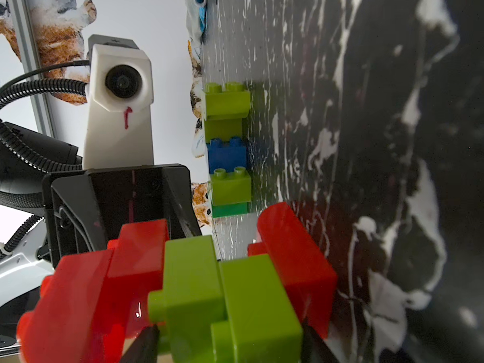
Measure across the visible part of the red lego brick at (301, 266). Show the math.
Physical size ≈ 5.0 cm
Endpoints: (271, 206), (329, 320)
Size in pixels = √((329 − 271)² + (320 − 206)²) = 128 px
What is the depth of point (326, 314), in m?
0.093
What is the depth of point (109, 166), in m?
0.186
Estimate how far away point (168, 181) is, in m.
0.176
